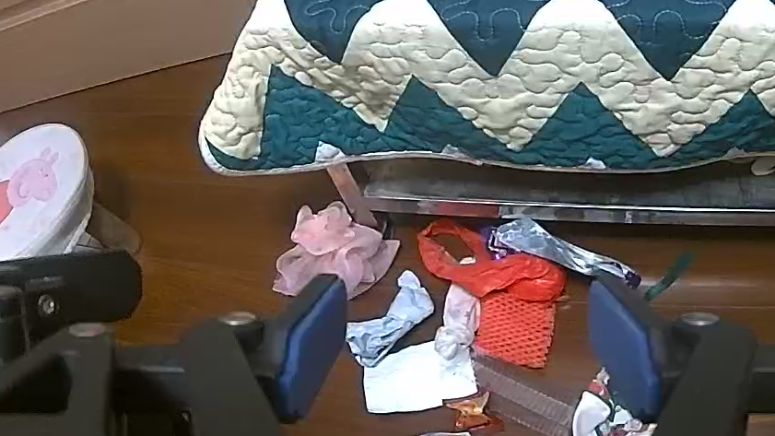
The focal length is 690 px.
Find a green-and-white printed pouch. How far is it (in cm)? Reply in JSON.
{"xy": [606, 424], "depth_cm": 65.5}
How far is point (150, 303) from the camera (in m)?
0.902
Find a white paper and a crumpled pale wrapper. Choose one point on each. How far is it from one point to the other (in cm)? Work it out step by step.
White paper: pixel (409, 378), depth ≈ 75.1 cm
Crumpled pale wrapper: pixel (393, 323), depth ≈ 78.0 cm
Gap across the image ≈ 6.2 cm
Depth gap = 78.0 − 75.1 = 2.9 cm
Straight-line distance = √(gap across the image² + depth gap²) = √(6.2² + 2.9²) = 6.8 cm
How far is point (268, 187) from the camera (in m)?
1.006
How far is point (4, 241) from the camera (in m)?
0.799
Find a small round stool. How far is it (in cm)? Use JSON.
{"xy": [24, 194], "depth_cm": 84.7}
